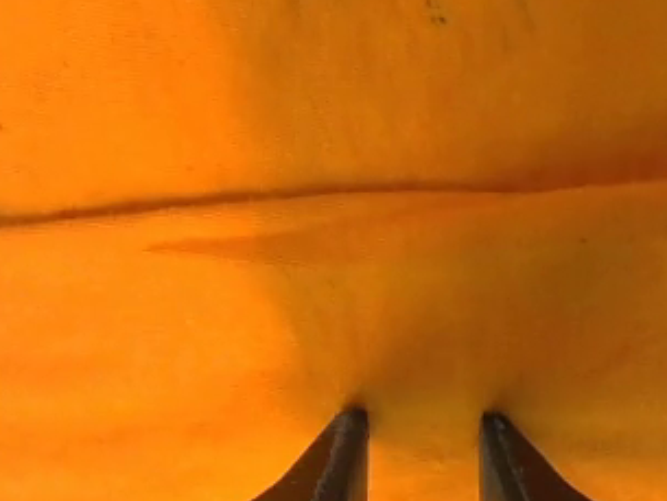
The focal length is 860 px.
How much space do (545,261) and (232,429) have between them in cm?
7.1

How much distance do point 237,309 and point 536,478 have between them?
0.061 meters

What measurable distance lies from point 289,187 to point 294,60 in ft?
0.066

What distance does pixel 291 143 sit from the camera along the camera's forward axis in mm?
129

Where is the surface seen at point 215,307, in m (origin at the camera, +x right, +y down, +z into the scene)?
(-0.020, 0.010, 0.148)

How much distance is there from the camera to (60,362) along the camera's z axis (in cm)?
16.7

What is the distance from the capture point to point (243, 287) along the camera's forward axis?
5.67 inches

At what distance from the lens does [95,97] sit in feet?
0.443

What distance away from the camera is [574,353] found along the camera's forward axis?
0.131m

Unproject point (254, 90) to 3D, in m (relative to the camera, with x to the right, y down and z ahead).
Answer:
(-0.011, -0.022, 0.126)

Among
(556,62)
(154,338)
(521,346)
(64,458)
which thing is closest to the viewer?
(556,62)

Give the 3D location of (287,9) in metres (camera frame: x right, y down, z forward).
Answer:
(-0.006, -0.032, 0.118)

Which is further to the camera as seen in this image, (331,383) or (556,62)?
(331,383)

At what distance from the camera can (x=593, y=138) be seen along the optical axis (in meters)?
0.113

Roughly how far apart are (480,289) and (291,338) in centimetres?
3.5

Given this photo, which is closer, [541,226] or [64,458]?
[541,226]

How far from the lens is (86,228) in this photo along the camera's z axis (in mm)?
148

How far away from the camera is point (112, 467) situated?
179mm

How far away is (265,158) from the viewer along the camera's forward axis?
0.131 m

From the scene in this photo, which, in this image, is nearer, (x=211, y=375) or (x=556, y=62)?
(x=556, y=62)

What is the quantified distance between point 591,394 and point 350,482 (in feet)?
0.144

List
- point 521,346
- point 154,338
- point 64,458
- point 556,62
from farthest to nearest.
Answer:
point 64,458
point 154,338
point 521,346
point 556,62

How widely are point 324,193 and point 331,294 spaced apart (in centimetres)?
1.7
